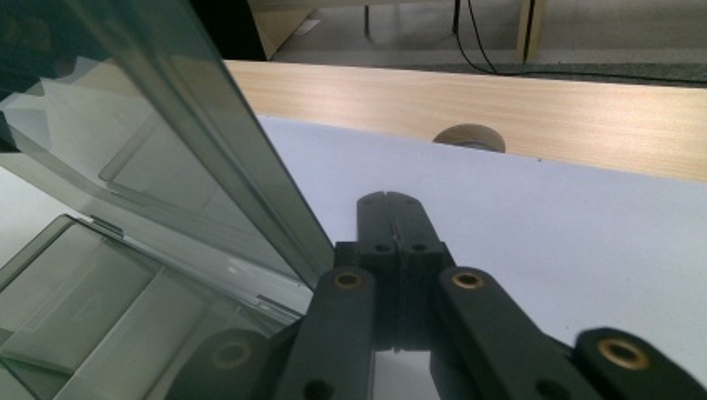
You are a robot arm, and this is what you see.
**distance from camera to point (607, 267)? A rough figure will do.**
Roughly 159 millimetres from the viewpoint.

**distance from camera to point (627, 267)? A rough figure will do.**
Roughly 157 millimetres from the viewpoint.

**distance from camera to point (457, 29)? A rough figure will do.**
Roughly 1521 millimetres from the viewpoint.

**distance from camera to point (641, 137)? A rough figure will do.**
Roughly 223 millimetres from the viewpoint.

**distance from camera to point (60, 255)? A rough figure will do.**
Roughly 212 millimetres from the viewpoint.

**distance from camera to point (616, 30)? A rough figure will do.**
Roughly 1303 millimetres from the viewpoint.

